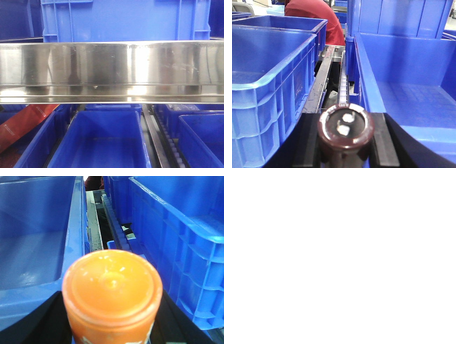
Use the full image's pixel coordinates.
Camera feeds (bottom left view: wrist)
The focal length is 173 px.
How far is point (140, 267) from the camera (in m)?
0.089
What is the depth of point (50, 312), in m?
0.084
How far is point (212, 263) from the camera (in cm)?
20.8
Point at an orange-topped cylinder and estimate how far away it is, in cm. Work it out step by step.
Position in the image: (112, 285)
Edges: (62, 296), (161, 296)
Span in the image = 161 − 62 = 99 px
Actual span ≈ 4.6 cm
Depth = focal length × actual span ÷ span in the image = 173 × 4.6 ÷ 99 = 8.0 cm
